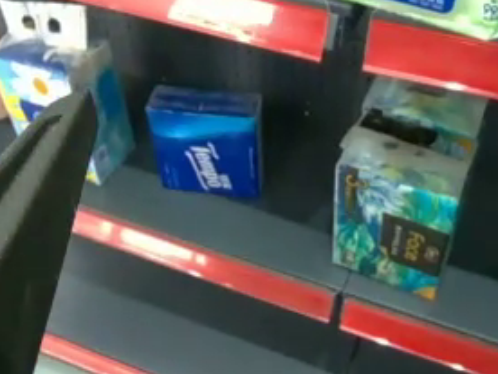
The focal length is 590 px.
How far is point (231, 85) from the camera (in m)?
1.014
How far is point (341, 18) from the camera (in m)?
0.460
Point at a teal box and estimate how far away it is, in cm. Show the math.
Location: (397, 179)
Edge pixels: (335, 194), (452, 230)
Size in the image = sqrt((452 - 335)^2 + (230 - 194)^2) = 122 px
True size: about 13.2 cm
Depth = focal length * true size / size in the image = 590 * 13.2 / 122 = 63.8 cm
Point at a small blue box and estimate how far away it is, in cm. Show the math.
Location: (204, 121)
Edge pixels: (154, 136), (259, 146)
Size in the image = sqrt((259 - 154)^2 + (146 - 136)^2) = 105 px
True size: about 14.5 cm
Depth = focal length * true size / size in the image = 590 * 14.5 / 105 = 81.5 cm
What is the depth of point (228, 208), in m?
0.859
